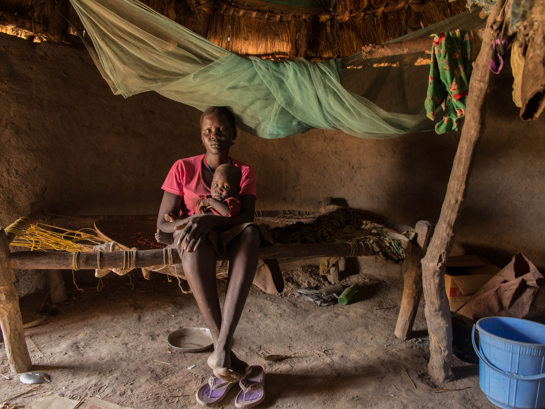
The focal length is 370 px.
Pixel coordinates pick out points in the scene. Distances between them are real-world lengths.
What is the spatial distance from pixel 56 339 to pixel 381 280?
273 cm

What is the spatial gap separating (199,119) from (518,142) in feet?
8.73

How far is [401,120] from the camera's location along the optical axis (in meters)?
2.27

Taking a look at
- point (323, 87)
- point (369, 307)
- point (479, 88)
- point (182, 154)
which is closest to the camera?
point (479, 88)

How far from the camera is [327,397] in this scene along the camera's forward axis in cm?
189

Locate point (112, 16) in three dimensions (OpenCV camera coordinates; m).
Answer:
(-0.89, -1.05, 2.05)

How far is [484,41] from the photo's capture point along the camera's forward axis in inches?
66.2

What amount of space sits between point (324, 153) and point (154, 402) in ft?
8.87

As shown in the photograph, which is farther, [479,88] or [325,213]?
[325,213]

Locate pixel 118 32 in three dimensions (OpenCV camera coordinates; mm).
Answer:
(-886, -990, 2121)

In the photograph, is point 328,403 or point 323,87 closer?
point 328,403

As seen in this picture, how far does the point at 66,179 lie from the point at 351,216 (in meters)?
2.42

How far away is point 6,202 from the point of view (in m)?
2.82

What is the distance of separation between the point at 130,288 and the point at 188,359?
1.34 meters

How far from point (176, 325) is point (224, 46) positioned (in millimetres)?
2625

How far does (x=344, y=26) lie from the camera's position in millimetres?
3648

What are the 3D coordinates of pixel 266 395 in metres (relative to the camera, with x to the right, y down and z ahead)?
(-0.03, 0.99, 1.91)

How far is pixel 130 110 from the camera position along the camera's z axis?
3.38 metres

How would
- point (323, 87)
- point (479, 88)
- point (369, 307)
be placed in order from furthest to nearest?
point (369, 307) > point (323, 87) > point (479, 88)

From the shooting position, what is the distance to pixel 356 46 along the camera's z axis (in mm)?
3616

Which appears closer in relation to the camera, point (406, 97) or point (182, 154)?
point (406, 97)

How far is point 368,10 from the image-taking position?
135 inches

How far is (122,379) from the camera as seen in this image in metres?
2.03
